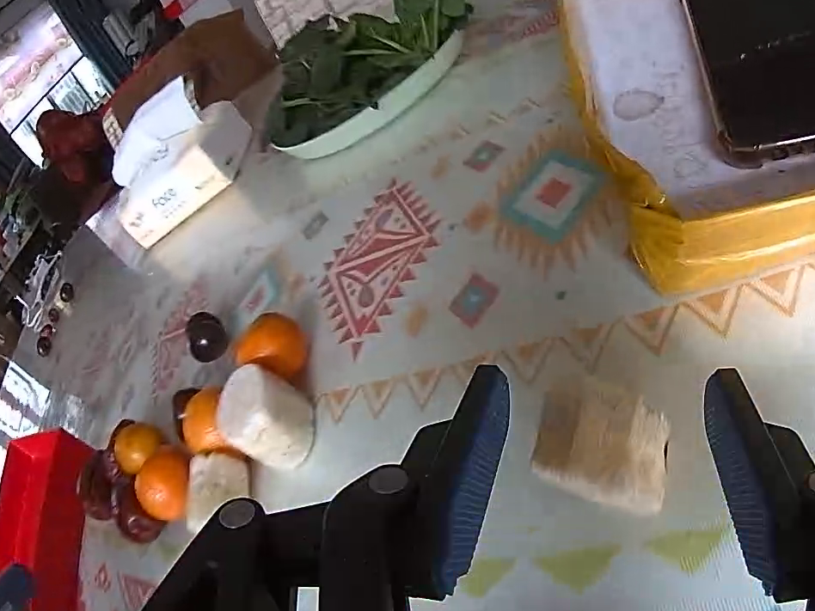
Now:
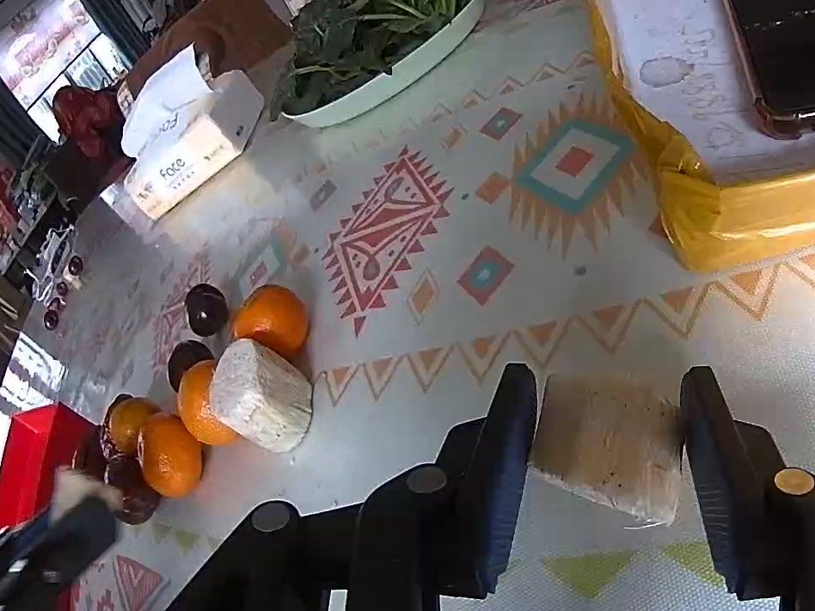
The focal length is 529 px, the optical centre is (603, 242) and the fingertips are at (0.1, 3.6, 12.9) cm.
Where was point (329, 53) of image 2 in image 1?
[317, 88]
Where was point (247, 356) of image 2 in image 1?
[252, 380]
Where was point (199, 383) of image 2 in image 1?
[204, 407]
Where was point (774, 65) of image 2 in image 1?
[736, 98]
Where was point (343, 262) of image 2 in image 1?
[338, 290]
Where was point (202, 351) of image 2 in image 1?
[204, 377]
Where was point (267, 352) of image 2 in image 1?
[271, 376]
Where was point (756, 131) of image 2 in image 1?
[721, 161]
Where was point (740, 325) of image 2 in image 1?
[707, 341]
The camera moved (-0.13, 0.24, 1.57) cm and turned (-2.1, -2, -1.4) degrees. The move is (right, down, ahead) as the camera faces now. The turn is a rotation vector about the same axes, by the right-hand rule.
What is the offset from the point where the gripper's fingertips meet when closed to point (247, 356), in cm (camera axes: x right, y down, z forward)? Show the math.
Same point in image 1: (252, 380)
Lens distortion: too large to triangulate
Estimated depth ≈ 15.4 cm
Right of the camera ≈ -12.7 cm
Down from the camera ≈ 4.0 cm
From the fingertips = (right, down, depth) − fingertips = (-12.7, 4.0, 15.4) − (0.1, 3.6, 12.9) = (-12.8, 0.4, 2.5) cm
Between the fingers? no
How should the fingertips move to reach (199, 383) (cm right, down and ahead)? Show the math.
Same point in image 1: (204, 407)
Lens distortion: significant, but it mostly cancels in the depth
Without the rotation = (204, 407) rotated by (2.1, 2, 1.4) degrees = (233, 373)
Disparity in x = 233 − 199 = 34 px
Pixels from centre = 233 − 603 = -370 px
Depth = (focal length × move right − pixels from centre × move ahead) / disparity = (529 × (-0.13) − (-370) × 1.57) / 34 = (-68.77 − (-580.9)) / 34 = 512.13 / 34 = 15.1 cm
Right of the camera ≈ -15.2 cm
Down from the camera ≈ 5.3 cm
From the fingertips = (right, down, depth) − fingertips = (-15.2, 5.3, 15.1) − (0.1, 3.6, 12.9) = (-15.3, 1.7, 2.2) cm
Between the fingers? no
